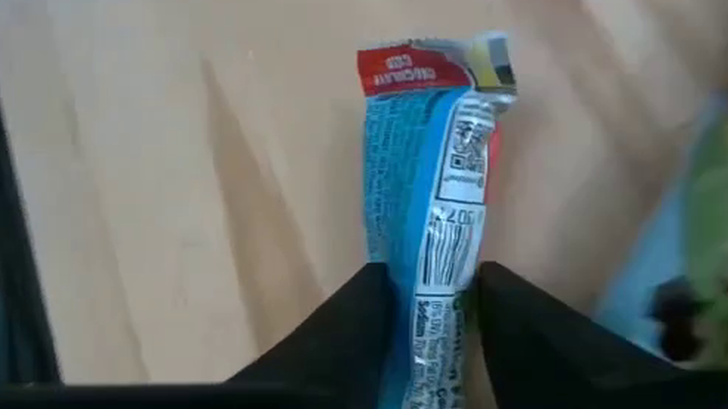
Operator: Roughly how far is the blue bar near (426, 182) from the point at (434, 104) in the actual scene?
Robot: 15 millimetres
Operator: I want to know how far the point at (533, 58) is from the camera.
Robot: 107 millimetres
Operator: Distance of the blue bar near (426, 182) from the lens?
Robot: 90 millimetres
Operator: How far is the point at (158, 372) from where the picture was taken?
Robot: 171 millimetres
